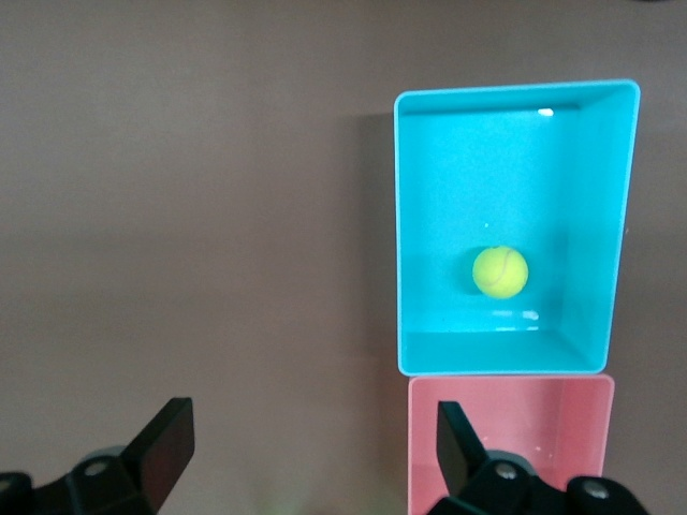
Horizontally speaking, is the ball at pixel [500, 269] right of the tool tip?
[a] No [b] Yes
b
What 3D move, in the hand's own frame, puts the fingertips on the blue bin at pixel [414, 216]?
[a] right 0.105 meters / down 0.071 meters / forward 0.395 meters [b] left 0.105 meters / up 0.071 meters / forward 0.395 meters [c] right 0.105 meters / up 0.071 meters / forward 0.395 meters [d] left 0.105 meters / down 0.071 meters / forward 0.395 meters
c
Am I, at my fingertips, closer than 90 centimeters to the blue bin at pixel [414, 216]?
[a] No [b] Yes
b
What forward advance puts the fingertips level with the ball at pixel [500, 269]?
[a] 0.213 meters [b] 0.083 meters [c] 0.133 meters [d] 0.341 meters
d
